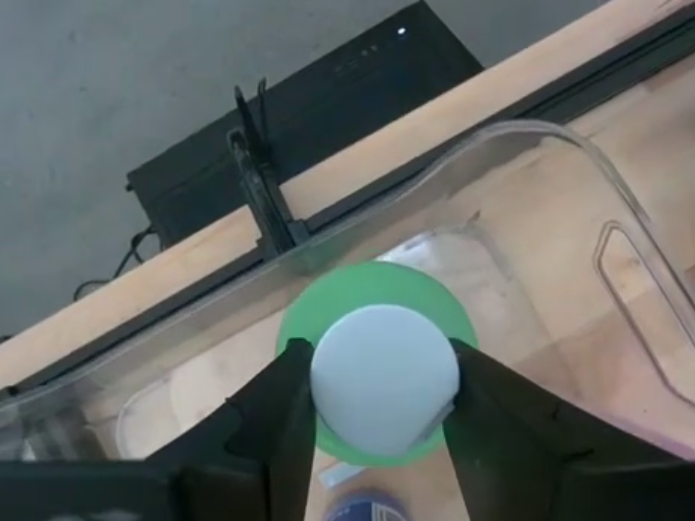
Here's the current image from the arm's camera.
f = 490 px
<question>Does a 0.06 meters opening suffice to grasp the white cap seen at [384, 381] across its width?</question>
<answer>Yes.</answer>
